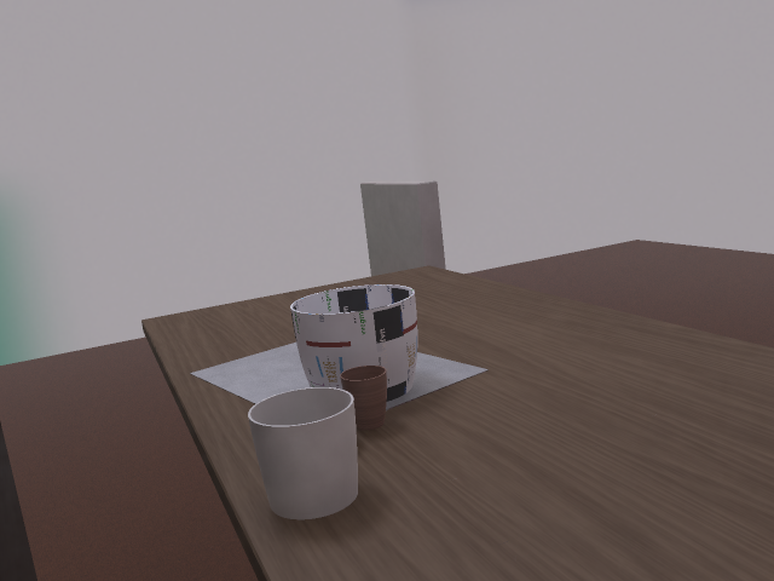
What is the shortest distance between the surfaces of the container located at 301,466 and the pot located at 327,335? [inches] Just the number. 6.0
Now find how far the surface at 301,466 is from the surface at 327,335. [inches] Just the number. 9.9
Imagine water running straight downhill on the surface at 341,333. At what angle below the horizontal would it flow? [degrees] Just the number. 89
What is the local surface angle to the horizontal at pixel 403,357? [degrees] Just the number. 82
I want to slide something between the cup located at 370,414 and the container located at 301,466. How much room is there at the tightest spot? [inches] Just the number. 3.5
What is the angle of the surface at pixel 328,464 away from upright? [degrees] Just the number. 4
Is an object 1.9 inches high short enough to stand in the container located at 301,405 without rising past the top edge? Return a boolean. True
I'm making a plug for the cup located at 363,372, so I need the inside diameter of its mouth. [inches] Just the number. 1.9
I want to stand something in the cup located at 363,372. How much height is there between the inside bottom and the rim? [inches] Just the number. 2.3
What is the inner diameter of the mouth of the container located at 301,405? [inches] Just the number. 3.5
